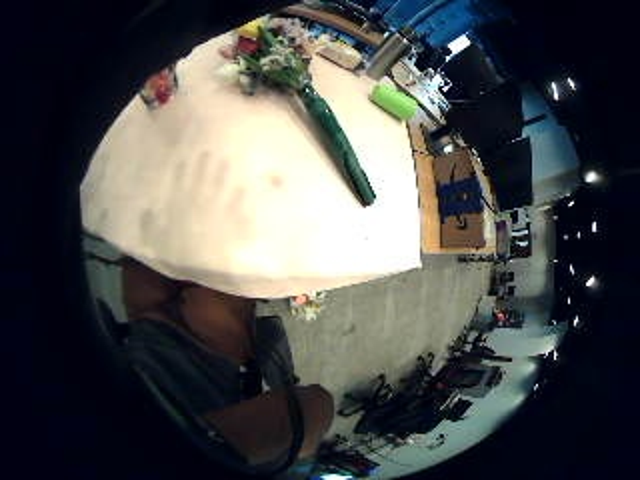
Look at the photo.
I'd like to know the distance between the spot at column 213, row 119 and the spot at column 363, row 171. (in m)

Estimated: 0.264 m.

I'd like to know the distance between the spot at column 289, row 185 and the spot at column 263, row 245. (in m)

Estimated: 0.094 m.

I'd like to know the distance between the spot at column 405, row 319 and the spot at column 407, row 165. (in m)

Estimated: 1.540 m.

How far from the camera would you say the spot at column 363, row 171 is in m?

About 0.262 m.

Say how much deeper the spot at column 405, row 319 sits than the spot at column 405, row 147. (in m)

Close to 0.855 m.

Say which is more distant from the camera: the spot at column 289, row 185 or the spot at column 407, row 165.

The spot at column 407, row 165 is the farther one.

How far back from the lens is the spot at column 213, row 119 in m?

Approximately 0.177 m.

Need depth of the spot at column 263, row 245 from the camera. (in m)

About 0.199 m.

